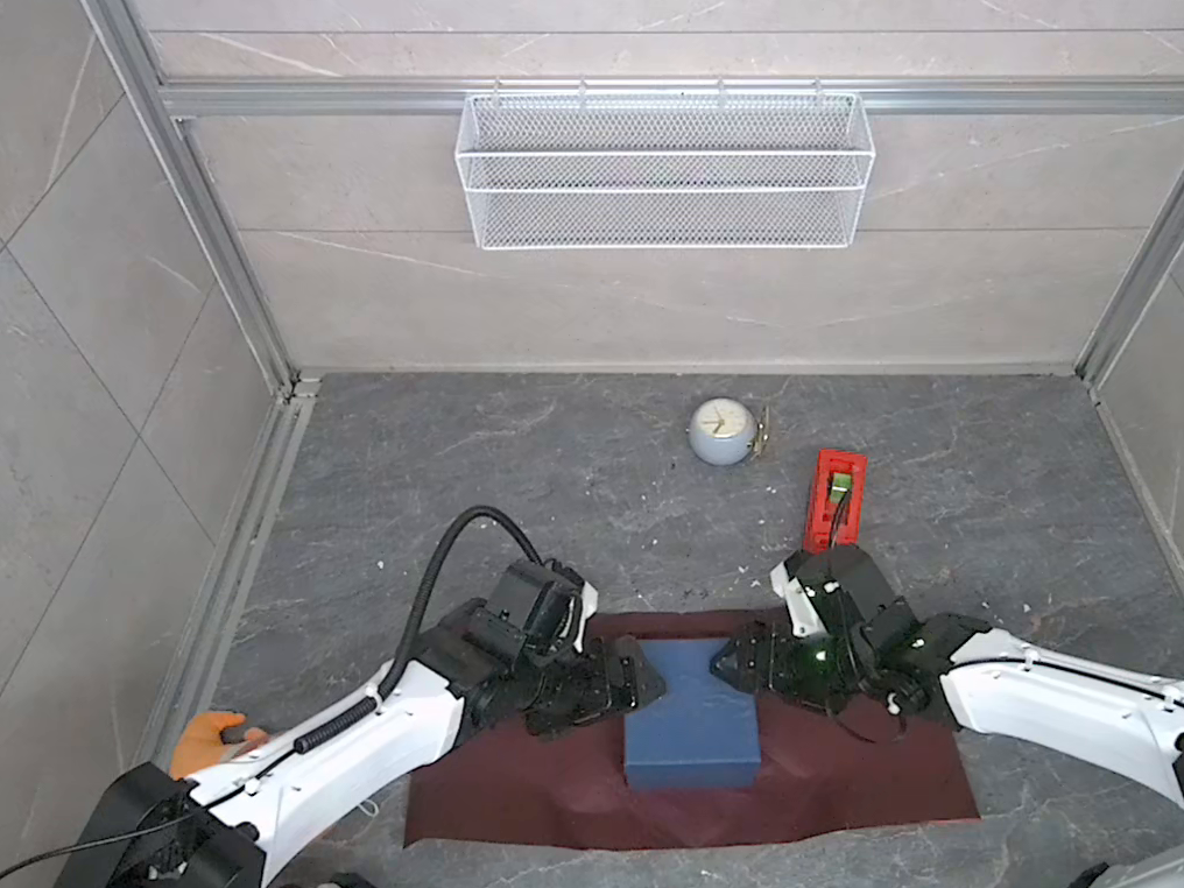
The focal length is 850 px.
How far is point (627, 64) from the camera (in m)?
0.914
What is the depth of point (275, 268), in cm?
112.5
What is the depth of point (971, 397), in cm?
120.5
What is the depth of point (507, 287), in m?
1.153
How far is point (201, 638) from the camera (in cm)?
102.1
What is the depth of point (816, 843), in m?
0.823
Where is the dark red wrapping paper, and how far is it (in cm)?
(741, 628), 79.9 cm
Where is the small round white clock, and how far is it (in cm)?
(721, 430), 111.0 cm
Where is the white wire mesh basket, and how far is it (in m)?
(521, 184), 0.952 m
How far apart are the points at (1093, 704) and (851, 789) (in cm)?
37.7
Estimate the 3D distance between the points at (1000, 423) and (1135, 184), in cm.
33.9
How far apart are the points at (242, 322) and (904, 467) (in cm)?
91.2
